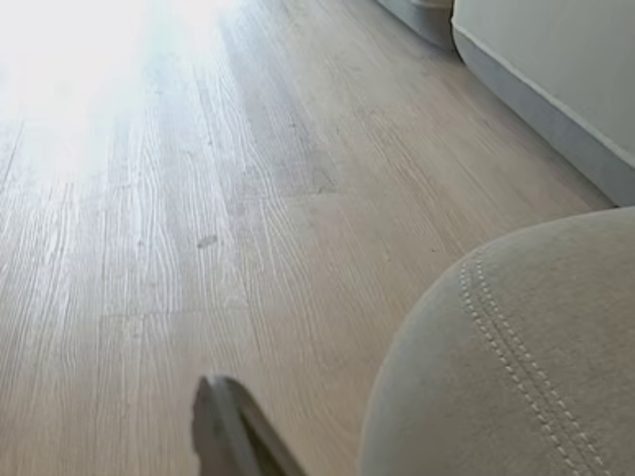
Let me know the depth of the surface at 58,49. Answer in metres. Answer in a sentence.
The distance from the camera to the surface at 58,49 is 1.93 m.
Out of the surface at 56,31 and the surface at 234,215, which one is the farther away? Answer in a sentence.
Comparing the surface at 56,31 with the surface at 234,215, the object at greater depth is the surface at 56,31.
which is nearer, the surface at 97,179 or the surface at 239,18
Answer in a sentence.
Between the surface at 239,18 and the surface at 97,179, the nearer to the camera turns out to be the surface at 97,179.
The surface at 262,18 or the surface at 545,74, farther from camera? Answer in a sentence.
Of the surface at 262,18 and the surface at 545,74, the camera is farther from the surface at 262,18.
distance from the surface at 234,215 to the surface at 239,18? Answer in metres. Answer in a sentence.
The distance from the surface at 234,215 to the surface at 239,18 is 1.01 m.
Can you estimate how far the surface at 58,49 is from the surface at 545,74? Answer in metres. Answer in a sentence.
The surface at 545,74 and the surface at 58,49 sit about 1.16 m from each other.
